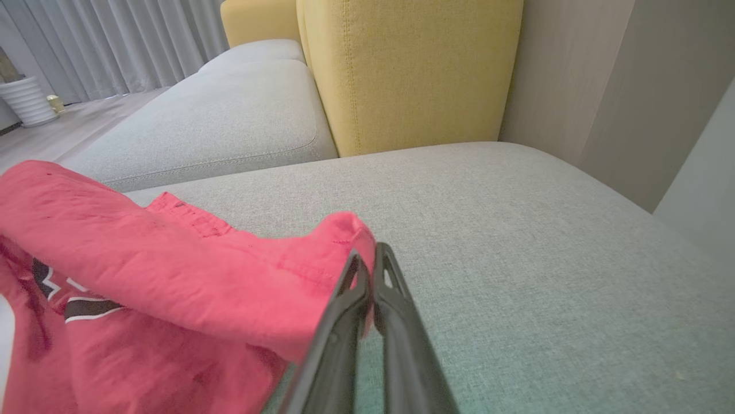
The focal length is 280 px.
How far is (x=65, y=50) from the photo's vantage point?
2684 mm

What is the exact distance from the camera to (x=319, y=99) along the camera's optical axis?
2.786 feet

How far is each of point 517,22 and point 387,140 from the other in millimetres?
266

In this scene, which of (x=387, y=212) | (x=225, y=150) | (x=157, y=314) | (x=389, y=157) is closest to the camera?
(x=157, y=314)

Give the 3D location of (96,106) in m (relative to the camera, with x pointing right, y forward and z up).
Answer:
(-2.702, 2.689, 1.228)

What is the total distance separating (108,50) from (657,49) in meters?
4.244

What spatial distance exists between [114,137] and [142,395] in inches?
27.51

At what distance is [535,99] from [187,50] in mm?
3735

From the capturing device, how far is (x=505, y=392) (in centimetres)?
14.5

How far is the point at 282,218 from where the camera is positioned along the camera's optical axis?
0.267 m

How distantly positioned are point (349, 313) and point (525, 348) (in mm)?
137

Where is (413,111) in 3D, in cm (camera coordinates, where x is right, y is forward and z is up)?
(7.6, 47.4, 20.0)

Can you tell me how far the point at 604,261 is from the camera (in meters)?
0.209

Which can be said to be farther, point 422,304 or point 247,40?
point 247,40

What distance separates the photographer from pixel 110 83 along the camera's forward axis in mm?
2942

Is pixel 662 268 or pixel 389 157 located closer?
pixel 662 268

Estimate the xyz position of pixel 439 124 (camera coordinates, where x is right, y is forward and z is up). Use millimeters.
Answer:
(126, 497, 186)

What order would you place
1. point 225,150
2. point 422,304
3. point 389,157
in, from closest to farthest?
point 422,304, point 389,157, point 225,150

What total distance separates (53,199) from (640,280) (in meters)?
0.403

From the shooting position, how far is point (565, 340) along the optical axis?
0.536 feet

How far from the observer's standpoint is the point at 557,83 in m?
0.421

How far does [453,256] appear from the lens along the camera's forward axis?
0.219 metres

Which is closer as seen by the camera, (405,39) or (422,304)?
(422,304)
